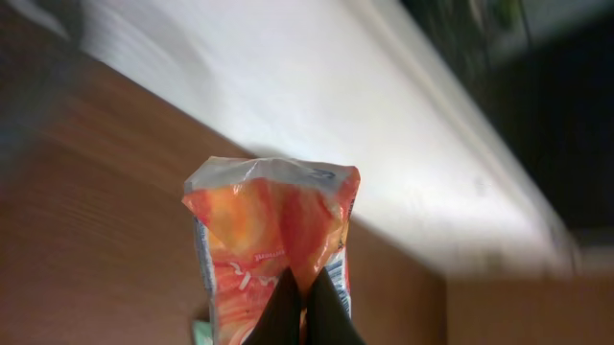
- Distance of point (523, 327) from the lens?
- 885 millimetres
- What is the distance between the camera and point (311, 88)?
- 461 millimetres
- Say the depth of point (78, 324).
- 402 millimetres
